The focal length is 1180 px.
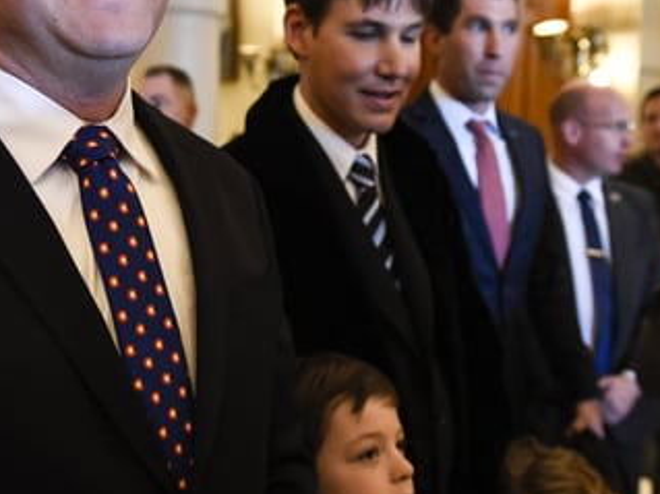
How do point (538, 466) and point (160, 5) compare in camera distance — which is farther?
point (538, 466)

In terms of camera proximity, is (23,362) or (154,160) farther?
(154,160)

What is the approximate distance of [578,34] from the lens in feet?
27.0

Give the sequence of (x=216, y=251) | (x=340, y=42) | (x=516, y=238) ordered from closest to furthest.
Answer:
(x=216, y=251), (x=340, y=42), (x=516, y=238)

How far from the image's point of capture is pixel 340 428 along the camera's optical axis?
5.97ft

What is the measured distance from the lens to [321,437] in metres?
1.83

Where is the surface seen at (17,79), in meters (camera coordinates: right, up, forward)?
(-0.35, 0.19, 1.31)

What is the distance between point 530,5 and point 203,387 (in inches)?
342

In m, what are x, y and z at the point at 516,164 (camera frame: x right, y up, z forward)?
(0.44, 0.20, 2.81)

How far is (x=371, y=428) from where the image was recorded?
1823 mm

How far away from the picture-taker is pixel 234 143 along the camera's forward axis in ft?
7.48

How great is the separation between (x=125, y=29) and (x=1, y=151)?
0.19 meters

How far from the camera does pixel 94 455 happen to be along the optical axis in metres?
1.16

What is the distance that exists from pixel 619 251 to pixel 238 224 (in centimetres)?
275

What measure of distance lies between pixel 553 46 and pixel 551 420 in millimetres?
5874

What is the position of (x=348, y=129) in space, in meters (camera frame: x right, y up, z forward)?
(0.03, 0.22, 2.19)

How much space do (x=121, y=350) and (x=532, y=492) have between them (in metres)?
1.13

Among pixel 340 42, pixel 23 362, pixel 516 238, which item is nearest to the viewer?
pixel 23 362

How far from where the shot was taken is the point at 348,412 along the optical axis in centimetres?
183

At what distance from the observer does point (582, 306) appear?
3.74 m

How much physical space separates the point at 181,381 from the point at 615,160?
115 inches

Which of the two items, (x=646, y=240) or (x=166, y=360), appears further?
(x=646, y=240)

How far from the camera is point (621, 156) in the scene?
4.04 m
